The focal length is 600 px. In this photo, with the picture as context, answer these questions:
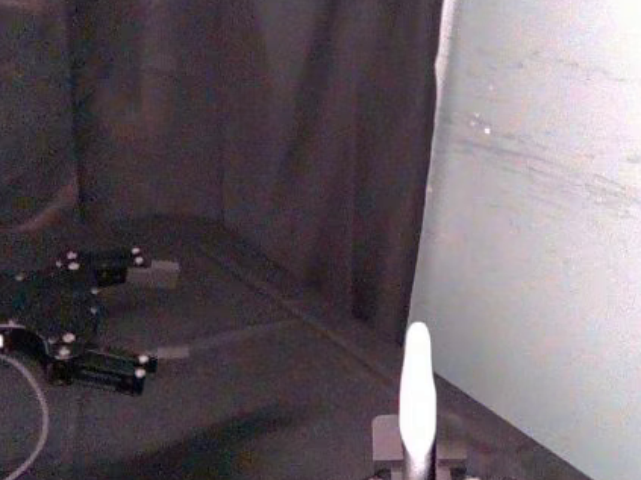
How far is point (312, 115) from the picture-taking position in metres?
0.880

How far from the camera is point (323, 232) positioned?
95.2 cm

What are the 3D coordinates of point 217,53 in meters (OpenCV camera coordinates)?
(-0.140, -0.256, 0.822)

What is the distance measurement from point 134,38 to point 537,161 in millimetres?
551

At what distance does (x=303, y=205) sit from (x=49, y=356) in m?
0.607

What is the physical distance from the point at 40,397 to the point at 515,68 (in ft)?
2.182

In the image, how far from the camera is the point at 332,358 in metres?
0.570

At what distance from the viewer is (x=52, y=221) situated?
0.824 meters

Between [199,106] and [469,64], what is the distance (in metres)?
0.391

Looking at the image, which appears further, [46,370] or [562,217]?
[562,217]

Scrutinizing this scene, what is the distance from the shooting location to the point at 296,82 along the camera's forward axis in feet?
2.812

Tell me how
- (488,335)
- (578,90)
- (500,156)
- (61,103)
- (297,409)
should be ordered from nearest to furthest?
(297,409) → (578,90) → (61,103) → (500,156) → (488,335)

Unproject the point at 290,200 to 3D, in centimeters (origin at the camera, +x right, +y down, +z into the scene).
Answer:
(-4.5, -6.1, 92.5)

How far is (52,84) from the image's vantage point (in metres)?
0.757

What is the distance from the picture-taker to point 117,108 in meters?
0.805

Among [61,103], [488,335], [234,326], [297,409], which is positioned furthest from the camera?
[488,335]

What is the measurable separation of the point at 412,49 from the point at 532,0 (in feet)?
0.588

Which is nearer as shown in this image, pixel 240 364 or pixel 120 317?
pixel 240 364

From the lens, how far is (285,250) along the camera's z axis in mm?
953

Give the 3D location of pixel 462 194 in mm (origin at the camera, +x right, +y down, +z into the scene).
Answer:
(216, -69, 887)

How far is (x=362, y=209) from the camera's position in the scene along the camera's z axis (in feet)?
3.072

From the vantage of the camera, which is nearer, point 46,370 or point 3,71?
point 46,370

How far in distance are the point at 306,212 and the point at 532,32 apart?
42.1 cm
